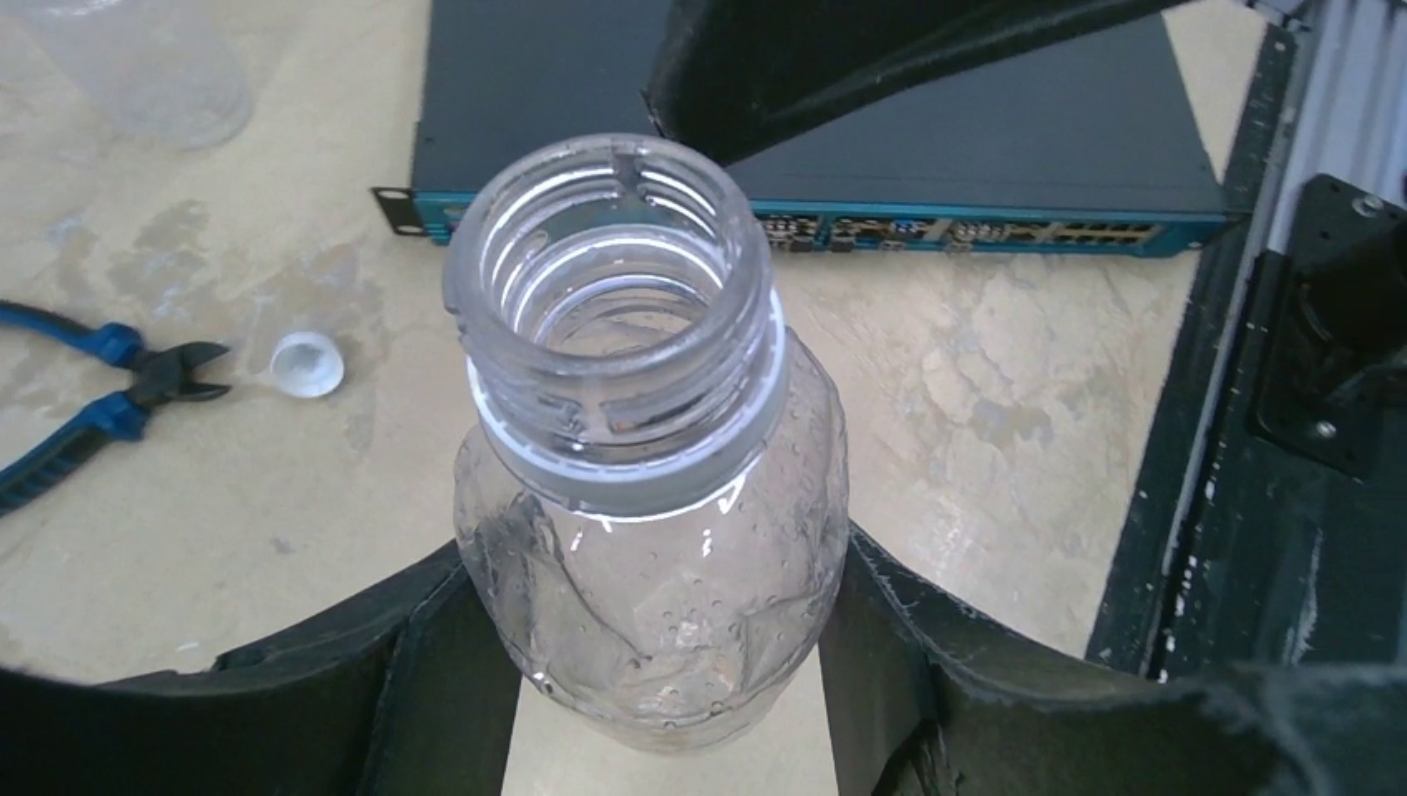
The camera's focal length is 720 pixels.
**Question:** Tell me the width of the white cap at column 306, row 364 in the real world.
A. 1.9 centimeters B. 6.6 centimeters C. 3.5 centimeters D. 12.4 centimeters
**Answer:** C

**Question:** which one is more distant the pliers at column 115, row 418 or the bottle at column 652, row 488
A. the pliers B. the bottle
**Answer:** A

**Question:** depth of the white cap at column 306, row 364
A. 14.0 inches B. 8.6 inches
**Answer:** A

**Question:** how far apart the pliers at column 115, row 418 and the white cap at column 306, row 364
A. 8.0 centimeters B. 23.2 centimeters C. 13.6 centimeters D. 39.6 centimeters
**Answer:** A

